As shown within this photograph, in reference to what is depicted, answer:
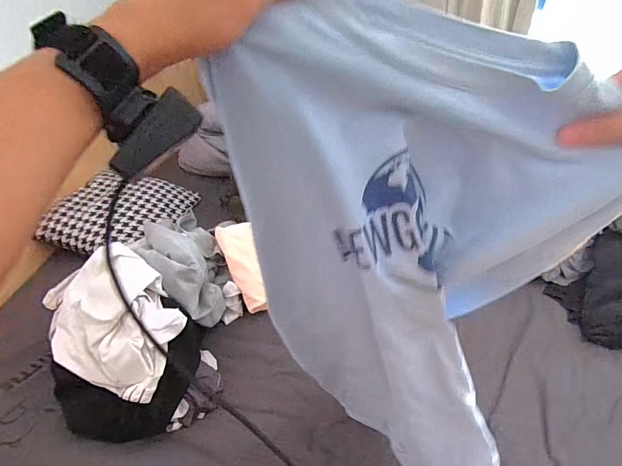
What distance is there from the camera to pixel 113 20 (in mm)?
224

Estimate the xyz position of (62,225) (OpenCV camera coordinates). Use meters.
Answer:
(-0.729, -0.023, 1.117)

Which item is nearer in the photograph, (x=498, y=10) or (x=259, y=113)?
(x=259, y=113)

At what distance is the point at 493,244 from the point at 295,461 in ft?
1.992

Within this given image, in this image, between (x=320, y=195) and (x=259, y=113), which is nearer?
(x=259, y=113)

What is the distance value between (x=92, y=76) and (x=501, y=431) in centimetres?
82.6

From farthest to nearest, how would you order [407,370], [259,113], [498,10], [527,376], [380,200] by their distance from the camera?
[498,10] → [527,376] → [407,370] → [380,200] → [259,113]

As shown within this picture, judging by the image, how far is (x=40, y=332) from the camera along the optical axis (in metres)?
1.015

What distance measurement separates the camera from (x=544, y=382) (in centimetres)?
76.5

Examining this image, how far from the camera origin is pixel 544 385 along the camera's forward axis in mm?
761

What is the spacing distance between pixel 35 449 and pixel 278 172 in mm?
808

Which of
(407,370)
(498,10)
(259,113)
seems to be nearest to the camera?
(259,113)

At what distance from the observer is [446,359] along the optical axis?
17.09 inches

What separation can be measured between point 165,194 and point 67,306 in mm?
576

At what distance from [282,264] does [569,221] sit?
27.9 cm

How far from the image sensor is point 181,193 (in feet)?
4.410

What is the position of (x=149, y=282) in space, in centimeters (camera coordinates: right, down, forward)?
(-34.4, 10.5, 80.9)

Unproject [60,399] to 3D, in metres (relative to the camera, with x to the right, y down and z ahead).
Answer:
(-0.517, 0.345, 0.786)

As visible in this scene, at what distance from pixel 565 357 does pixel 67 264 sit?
4.217ft

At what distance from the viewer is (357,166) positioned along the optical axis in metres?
0.335

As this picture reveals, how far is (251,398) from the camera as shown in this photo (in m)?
0.803

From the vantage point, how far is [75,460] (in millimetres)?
726

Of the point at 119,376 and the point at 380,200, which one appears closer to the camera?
the point at 380,200
